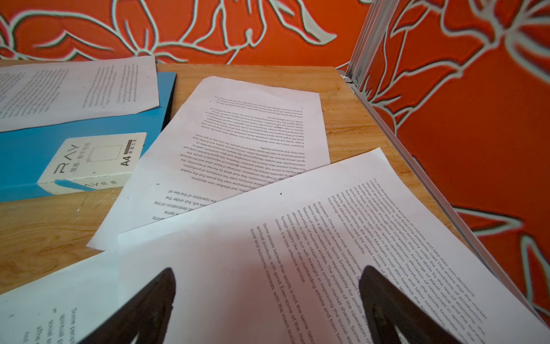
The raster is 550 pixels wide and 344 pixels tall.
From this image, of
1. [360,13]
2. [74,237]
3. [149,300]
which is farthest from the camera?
[360,13]

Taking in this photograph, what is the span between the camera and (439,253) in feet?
0.607

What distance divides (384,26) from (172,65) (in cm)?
42.6

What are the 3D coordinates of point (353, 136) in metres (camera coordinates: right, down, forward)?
(0.127, -0.041, 0.286)

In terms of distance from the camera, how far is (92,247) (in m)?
0.162

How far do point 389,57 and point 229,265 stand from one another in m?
0.453

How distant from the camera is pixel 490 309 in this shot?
0.160 m

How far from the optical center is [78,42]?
0.357 m

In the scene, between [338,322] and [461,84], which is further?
[461,84]

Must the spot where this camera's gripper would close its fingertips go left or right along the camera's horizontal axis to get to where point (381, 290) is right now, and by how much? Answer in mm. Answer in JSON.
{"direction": "right", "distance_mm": 46}

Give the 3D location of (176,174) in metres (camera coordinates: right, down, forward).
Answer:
(-0.103, 0.008, 0.217)

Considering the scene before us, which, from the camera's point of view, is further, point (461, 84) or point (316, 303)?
point (461, 84)

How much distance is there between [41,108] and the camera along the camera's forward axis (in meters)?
0.258

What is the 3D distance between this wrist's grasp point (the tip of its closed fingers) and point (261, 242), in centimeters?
8.4

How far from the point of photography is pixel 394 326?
0.237 ft

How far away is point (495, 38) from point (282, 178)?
300 mm

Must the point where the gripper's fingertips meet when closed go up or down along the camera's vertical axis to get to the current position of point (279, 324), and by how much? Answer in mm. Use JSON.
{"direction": "down", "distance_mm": 58}

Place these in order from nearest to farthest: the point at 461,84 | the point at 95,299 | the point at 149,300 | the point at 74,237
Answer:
the point at 149,300 < the point at 95,299 < the point at 74,237 < the point at 461,84

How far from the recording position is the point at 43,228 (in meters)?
0.170

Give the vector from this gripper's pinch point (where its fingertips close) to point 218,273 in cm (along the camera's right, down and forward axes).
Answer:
(-4.0, 3.2, 6.4)

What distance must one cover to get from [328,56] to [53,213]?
51.0 centimetres

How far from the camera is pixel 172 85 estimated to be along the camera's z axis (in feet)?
1.034

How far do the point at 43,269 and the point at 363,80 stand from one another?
573mm

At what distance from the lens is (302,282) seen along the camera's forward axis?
16.0 centimetres

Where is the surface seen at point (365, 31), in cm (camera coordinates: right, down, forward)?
(20.6, -26.8, 40.9)

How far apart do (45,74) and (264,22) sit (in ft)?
1.248

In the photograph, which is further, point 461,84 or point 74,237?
point 461,84
